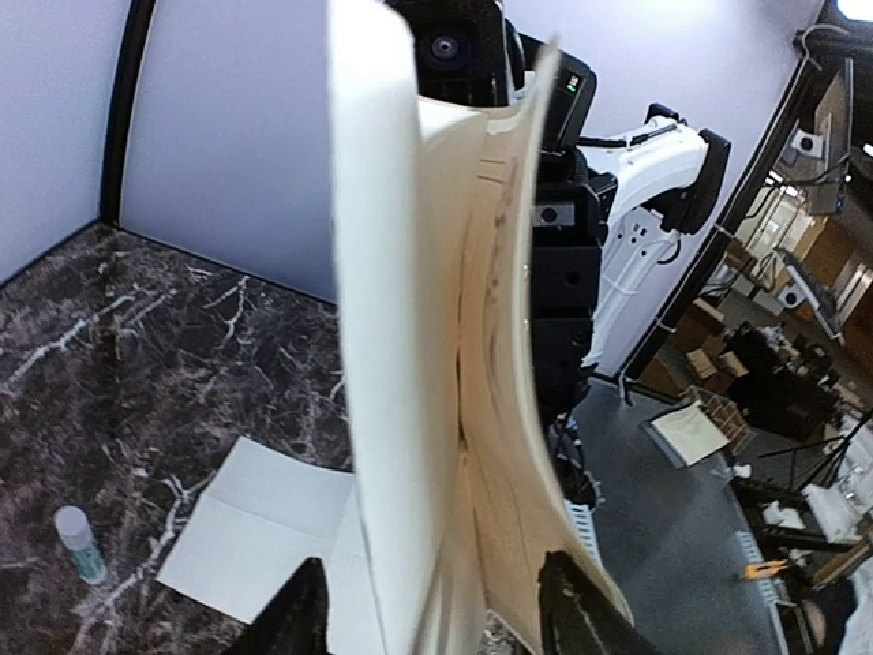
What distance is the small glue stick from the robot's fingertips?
0.283 m

